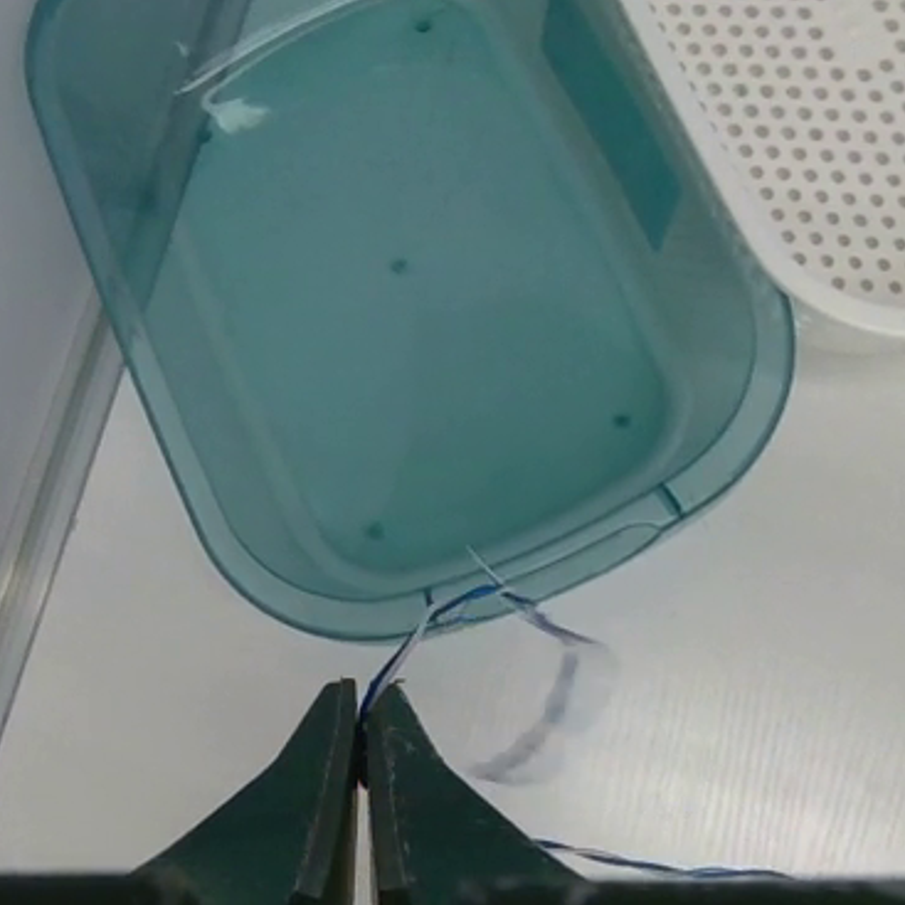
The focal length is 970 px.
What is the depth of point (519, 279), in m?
0.47
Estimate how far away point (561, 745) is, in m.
0.44
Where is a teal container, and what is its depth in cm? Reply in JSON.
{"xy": [442, 309], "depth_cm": 47.8}
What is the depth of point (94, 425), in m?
0.53
